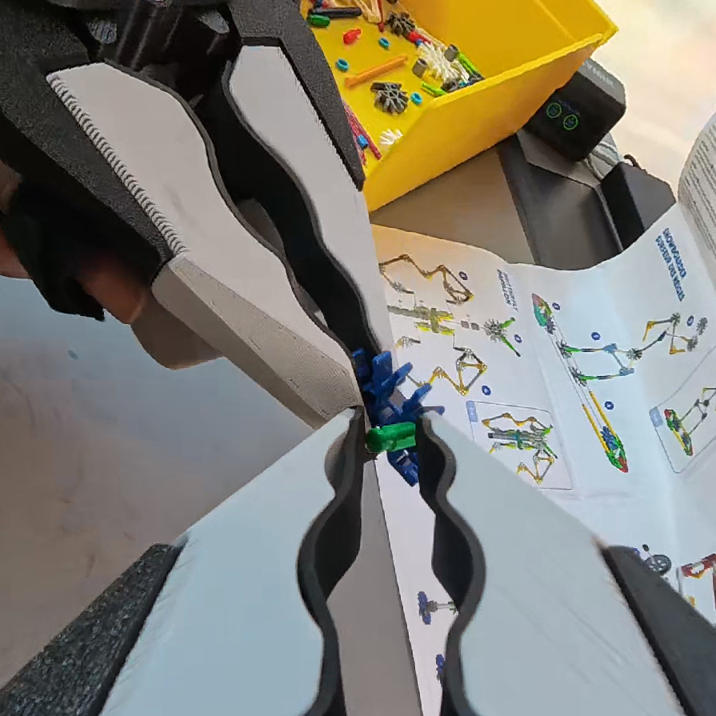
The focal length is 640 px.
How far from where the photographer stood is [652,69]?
3.154m

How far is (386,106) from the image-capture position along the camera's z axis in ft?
1.655

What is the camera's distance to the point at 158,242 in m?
0.142

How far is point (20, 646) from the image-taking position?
8.44 inches

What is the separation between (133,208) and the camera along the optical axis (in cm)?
14.2

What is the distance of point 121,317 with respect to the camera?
16.7 cm

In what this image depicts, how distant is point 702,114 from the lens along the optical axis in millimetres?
3195

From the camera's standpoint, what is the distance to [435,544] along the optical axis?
10.7 cm

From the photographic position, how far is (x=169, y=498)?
27.0cm
